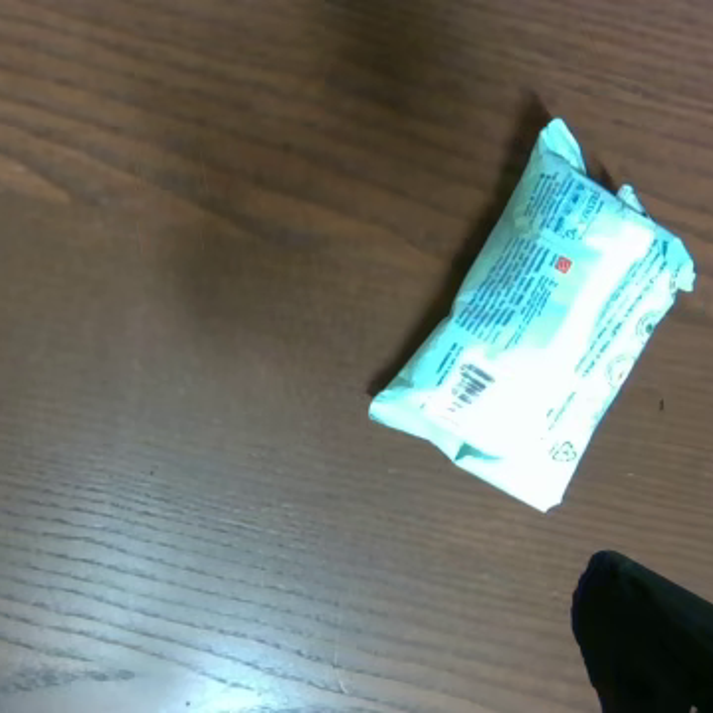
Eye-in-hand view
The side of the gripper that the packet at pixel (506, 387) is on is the right.
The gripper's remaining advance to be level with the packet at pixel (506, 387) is 139 mm.
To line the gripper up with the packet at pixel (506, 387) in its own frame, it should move 90 mm to the right and 42 mm down.
